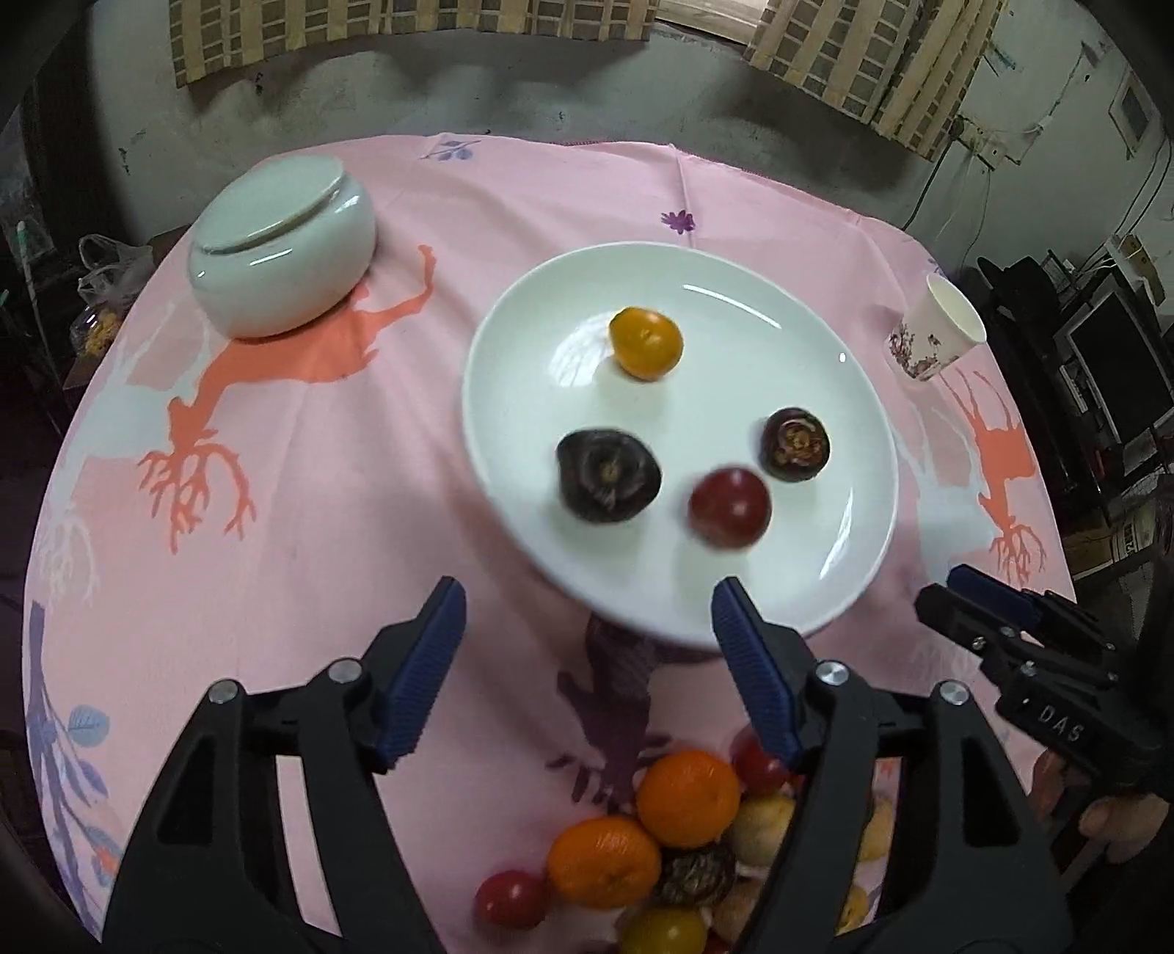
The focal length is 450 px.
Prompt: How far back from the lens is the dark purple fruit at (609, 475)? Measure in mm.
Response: 201 mm

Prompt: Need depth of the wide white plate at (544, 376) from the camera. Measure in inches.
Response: 9.6 in

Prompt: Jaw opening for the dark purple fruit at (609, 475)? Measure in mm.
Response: 46 mm

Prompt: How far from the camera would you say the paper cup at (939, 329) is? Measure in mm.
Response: 259 mm

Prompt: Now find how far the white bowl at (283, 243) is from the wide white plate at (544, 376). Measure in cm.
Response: 17.5 cm

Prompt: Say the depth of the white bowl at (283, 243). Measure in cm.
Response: 18.9 cm

